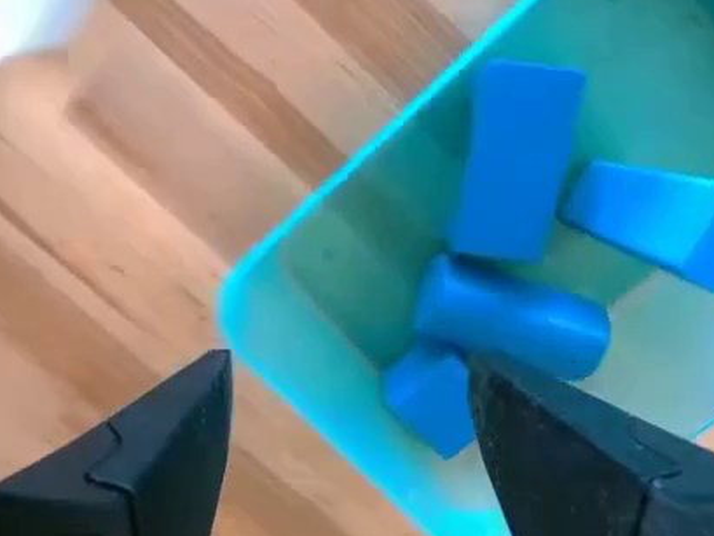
- lens-to-spot at x=632, y=21 distance: 20.7 centimeters
- dist the teal bin @ x=309, y=236 to the spot at x=507, y=306: 7.7 centimeters
- sensor-to-teal bin @ x=309, y=236 distance: 22.1 centimeters
